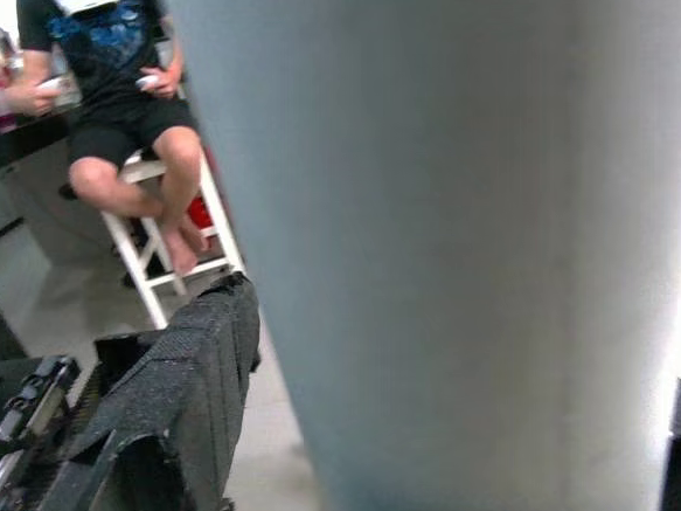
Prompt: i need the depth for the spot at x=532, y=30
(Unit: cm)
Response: approximately 4.3 cm

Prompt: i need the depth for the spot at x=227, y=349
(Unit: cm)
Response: approximately 8.0 cm

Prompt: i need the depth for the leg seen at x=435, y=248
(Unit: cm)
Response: approximately 5.0 cm

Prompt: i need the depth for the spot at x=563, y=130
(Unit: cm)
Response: approximately 4.5 cm

